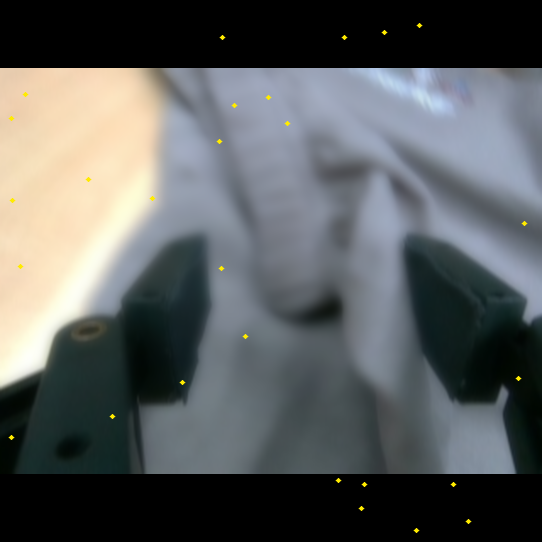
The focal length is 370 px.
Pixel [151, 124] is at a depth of 20.6 cm.
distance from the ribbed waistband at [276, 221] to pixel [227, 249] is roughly 2.7 cm
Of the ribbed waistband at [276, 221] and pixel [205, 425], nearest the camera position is pixel [205, 425].
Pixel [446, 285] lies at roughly 8.5 cm from the camera.
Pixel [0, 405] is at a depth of 6.4 cm.
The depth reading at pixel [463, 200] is 19.2 cm.
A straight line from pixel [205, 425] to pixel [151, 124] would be 16.2 cm long.
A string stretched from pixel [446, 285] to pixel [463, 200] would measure 13.0 cm.
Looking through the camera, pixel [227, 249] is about 17.4 cm away.
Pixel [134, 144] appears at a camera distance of 19.8 cm.
